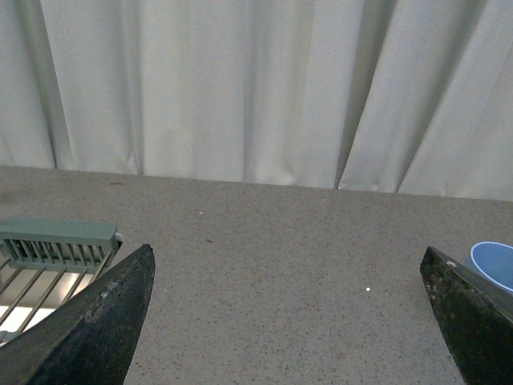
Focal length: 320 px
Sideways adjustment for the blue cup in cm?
28.2 centimeters to the right.

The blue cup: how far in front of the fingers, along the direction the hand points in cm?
22.3 centimeters.

